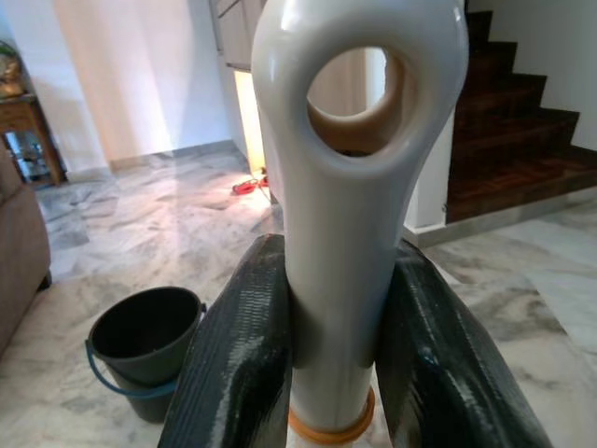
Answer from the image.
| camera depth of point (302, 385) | 0.09 m |
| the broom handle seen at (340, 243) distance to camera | 0.06 m |
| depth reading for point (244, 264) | 0.07 m |
